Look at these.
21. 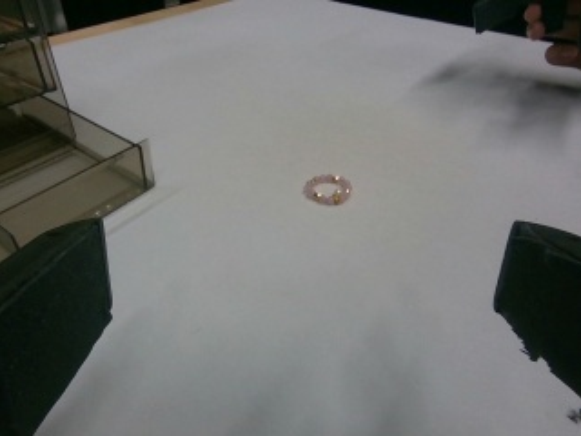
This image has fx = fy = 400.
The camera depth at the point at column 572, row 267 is 7.1cm.
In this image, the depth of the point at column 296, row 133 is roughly 29.0cm.
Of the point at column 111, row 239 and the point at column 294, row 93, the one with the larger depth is the point at column 294, row 93.
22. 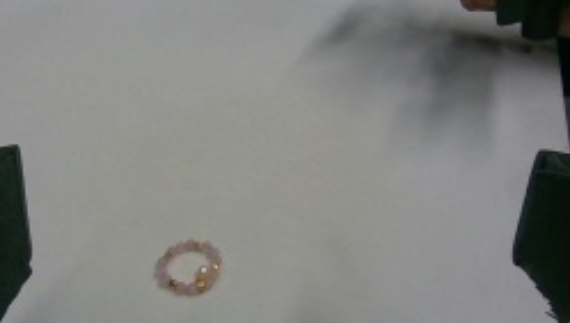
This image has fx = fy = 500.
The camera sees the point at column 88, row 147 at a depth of 25.3cm.
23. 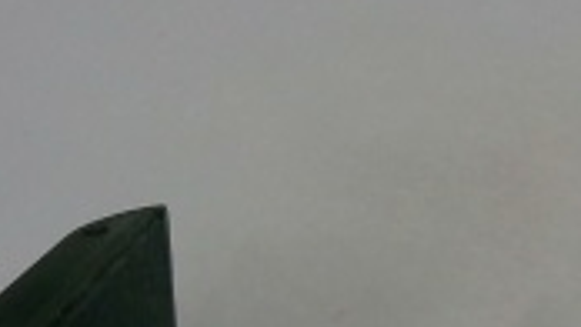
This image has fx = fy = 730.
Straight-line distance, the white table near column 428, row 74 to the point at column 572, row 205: 6.2cm.
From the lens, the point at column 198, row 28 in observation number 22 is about 36.1cm away.
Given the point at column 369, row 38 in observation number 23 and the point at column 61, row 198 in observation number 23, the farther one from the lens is the point at column 369, row 38 in observation number 23.
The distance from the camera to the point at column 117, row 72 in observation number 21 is 35.1cm.
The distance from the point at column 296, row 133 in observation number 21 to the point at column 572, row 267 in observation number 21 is 23.4cm.
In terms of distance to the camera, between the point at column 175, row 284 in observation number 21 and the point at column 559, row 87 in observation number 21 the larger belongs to the point at column 559, row 87 in observation number 21.
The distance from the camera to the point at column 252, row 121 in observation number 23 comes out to 21.2cm.
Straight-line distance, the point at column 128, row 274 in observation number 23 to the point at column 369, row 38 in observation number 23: 16.3cm.
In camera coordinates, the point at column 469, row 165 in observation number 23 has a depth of 19.9cm.
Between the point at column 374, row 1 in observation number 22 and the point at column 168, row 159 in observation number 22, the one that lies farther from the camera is the point at column 374, row 1 in observation number 22.
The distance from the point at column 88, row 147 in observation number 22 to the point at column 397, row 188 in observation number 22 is 16.3cm.
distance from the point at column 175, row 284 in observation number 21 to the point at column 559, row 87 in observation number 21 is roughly 40.8cm
